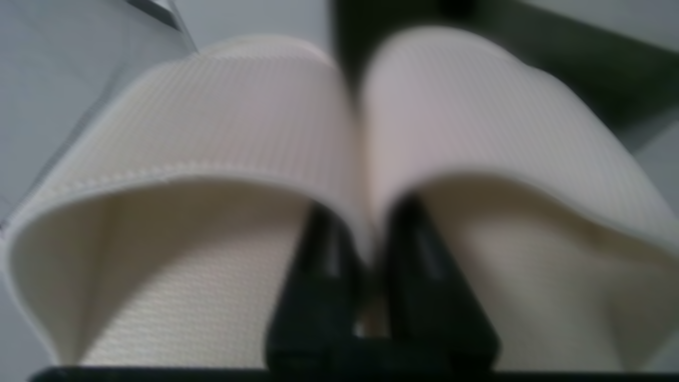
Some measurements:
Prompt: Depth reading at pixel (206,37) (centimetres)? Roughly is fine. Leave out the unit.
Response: 70

